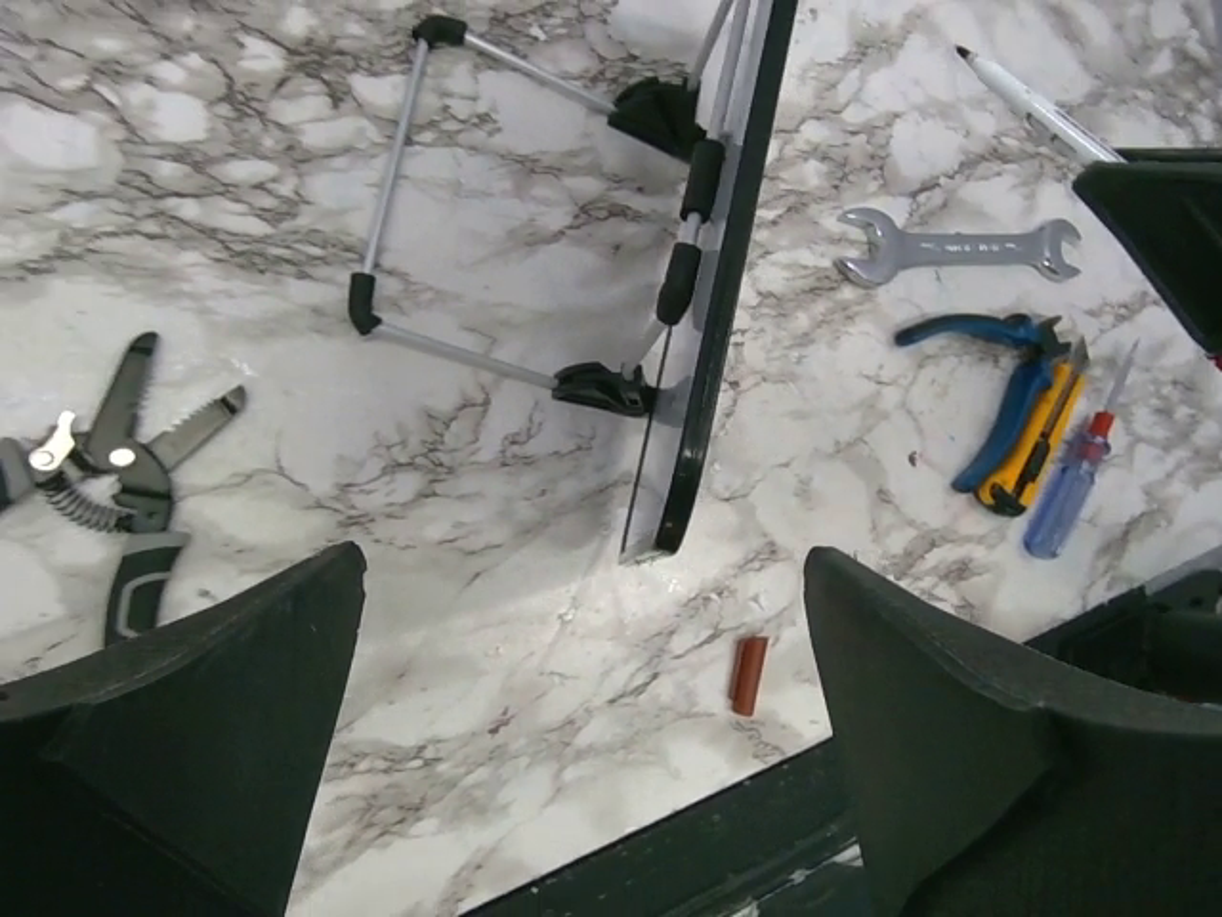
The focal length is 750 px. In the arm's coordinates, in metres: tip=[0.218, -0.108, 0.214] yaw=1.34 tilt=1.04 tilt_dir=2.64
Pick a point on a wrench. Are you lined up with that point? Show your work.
Wrench: at (898, 249)
Where the gripper would land if lowered straight down: (411, 554)
Gap right in the image ~ 0.285 m
Gap up in the image ~ 0.184 m
Image right, in the arm's axes = (cos(yaw), sin(yaw)) = (cos(1.34), sin(1.34)) = (0.229, 0.973)
Image up, in the arm's axes = (-sin(yaw), cos(yaw)) = (-0.973, 0.229)
Move = gap right * image right + gap up * image up = 0.285 * (0.229, 0.973) + 0.184 * (-0.973, 0.229) = (-0.114, 0.319) m
Target = tip + move = (0.218, -0.108) + (-0.114, 0.319) = (0.104, 0.211) m
Distance to move = sqrt((-0.114)**2 + 0.319**2) = 0.339 m
Lined up (within 0.02 m)? 0.339 >= 0.02, so no
